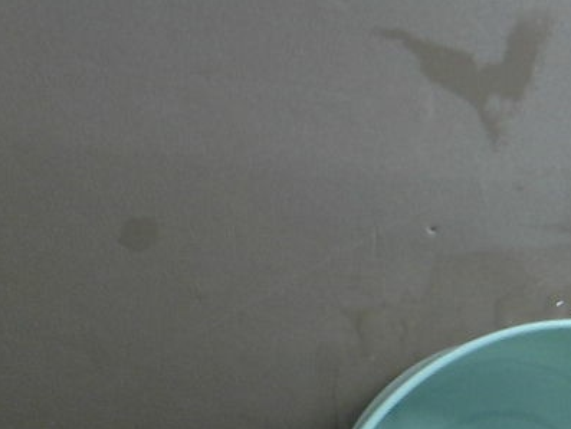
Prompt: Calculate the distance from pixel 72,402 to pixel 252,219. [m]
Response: Somewhere around 0.067 m.

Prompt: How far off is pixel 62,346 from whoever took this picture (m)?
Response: Looks like 0.184 m.

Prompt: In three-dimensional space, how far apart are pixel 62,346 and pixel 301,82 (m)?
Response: About 0.096 m apart.

